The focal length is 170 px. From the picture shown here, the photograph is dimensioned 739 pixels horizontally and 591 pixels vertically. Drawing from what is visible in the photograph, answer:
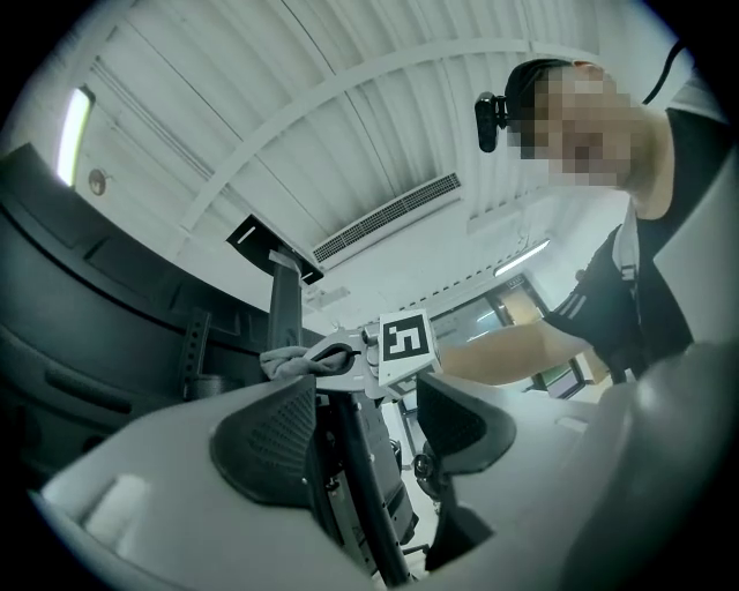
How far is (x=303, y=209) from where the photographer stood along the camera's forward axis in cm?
138.8

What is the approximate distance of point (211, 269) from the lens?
1.536 meters

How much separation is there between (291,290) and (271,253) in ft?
0.275

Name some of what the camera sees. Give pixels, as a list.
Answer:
- wearer (652, 290)

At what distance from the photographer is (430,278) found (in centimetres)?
290.3

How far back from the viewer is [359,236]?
1.421 m

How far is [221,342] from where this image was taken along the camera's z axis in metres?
0.242

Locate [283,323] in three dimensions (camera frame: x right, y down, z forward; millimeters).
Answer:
(-145, 53, 279)

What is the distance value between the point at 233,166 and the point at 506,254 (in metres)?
4.123

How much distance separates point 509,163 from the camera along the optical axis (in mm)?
1325

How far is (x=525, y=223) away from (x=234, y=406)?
11.644 ft

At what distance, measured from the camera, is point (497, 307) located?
3205mm

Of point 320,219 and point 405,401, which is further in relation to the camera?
point 405,401

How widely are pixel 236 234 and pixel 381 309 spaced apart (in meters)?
3.181

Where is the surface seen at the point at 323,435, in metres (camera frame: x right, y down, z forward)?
(-0.074, 0.239, 0.238)

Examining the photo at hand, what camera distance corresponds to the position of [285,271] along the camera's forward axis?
1.132 ft

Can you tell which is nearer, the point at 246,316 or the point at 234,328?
the point at 234,328

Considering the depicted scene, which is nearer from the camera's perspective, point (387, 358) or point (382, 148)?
point (387, 358)
